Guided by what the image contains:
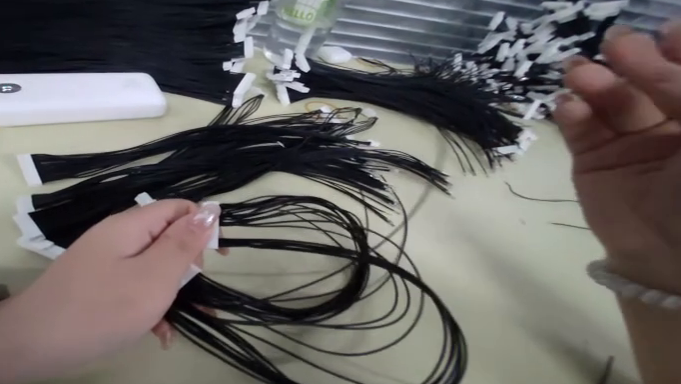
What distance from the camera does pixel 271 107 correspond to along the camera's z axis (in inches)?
14.52

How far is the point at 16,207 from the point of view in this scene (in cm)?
15.0

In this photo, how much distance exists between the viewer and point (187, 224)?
0.140 metres

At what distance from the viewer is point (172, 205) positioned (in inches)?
5.84

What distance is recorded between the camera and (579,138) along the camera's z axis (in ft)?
0.741

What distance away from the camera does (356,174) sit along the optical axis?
1.071 feet

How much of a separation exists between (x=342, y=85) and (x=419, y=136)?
4.60 inches

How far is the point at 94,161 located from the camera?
204mm

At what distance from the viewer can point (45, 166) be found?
0.180 metres

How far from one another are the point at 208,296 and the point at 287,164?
176 millimetres

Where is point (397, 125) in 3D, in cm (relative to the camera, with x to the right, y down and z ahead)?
(6.0, -10.2, 42.8)

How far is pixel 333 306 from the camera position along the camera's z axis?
0.197 meters

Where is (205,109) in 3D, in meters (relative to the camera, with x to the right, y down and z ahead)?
(-0.135, -0.116, 0.318)

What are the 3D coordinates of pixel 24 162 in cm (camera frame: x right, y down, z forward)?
(-21.3, -2.8, 17.0)
